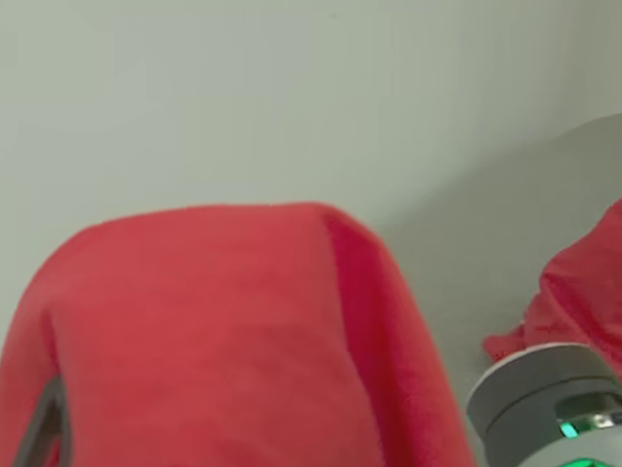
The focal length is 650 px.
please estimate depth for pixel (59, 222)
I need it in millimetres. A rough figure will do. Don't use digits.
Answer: Five hundred eighty-six millimetres.
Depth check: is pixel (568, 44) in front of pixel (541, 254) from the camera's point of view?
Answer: Nope.
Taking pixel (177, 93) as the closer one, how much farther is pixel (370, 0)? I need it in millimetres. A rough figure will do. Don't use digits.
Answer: Two hundred twenty-five millimetres.
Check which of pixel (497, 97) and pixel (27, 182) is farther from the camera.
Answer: Pixel (497, 97).
